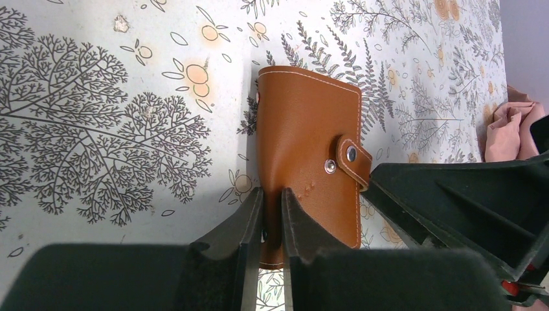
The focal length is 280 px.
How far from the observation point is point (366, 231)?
0.689ft

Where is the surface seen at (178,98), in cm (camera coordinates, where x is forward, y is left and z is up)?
(13.1, 4.6, 2.8)

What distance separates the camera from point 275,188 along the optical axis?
14.2 cm

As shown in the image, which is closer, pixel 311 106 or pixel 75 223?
pixel 75 223

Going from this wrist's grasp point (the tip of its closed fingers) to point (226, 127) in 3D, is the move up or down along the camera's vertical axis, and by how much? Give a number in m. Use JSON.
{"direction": "up", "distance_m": 0.035}

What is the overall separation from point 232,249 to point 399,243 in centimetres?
20.8

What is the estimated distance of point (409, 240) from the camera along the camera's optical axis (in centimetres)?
18.9

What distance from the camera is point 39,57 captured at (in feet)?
0.33

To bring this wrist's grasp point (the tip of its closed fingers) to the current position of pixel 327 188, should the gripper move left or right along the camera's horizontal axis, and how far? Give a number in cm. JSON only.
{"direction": "right", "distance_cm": 3.3}

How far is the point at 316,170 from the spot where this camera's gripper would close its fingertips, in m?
0.03

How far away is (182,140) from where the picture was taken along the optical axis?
13.0 cm

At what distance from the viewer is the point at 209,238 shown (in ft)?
0.27

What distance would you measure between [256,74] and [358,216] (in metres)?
0.11

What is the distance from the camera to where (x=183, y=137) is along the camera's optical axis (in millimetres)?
131

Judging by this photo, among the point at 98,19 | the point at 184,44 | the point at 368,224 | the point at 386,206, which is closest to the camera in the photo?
the point at 98,19

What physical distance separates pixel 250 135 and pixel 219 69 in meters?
0.04

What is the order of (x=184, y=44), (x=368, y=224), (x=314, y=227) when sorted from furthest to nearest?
(x=368, y=224) → (x=184, y=44) → (x=314, y=227)

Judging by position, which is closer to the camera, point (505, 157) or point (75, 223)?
point (75, 223)

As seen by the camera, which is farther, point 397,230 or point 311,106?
point 397,230

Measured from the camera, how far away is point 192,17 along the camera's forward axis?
138 millimetres

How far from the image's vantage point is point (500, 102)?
0.45m

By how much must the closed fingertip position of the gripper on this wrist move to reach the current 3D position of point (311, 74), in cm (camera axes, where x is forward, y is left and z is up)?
(0.8, -2.2, 6.6)

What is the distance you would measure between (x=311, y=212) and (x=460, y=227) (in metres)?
0.08

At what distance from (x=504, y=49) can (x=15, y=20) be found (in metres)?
0.67

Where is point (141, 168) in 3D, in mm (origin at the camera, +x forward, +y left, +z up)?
(119, 58, -4)

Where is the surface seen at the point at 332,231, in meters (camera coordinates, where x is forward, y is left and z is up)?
(0.166, -0.034, -0.044)

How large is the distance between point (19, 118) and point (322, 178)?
0.446 ft
